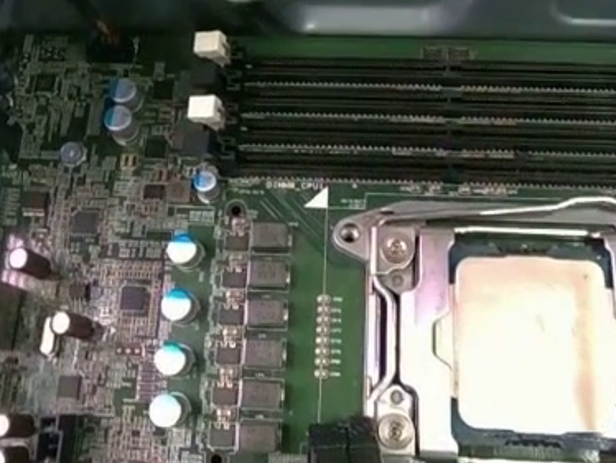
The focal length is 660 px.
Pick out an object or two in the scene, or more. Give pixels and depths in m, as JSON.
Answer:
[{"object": "silvery cpu cover", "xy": [415, 322], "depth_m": 0.170}]

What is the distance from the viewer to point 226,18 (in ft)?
0.637

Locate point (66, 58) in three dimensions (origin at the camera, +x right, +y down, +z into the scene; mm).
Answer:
(-75, -54, 199)

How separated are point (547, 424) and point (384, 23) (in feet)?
0.397

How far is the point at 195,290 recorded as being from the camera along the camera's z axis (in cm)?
17.9

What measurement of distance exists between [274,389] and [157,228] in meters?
0.056

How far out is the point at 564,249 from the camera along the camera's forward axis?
0.571ft

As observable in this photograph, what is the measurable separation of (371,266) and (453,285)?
22 millimetres

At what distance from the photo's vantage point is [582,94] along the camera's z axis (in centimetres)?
18.8

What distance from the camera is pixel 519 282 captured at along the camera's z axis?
16.9cm

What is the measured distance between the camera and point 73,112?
194 millimetres

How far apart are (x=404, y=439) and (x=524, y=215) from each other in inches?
2.66

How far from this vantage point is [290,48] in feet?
0.644

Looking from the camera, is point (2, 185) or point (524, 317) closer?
point (524, 317)

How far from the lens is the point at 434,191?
0.184 m

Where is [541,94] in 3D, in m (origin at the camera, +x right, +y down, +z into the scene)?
(0.068, -0.040, 0.188)

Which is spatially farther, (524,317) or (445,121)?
(445,121)
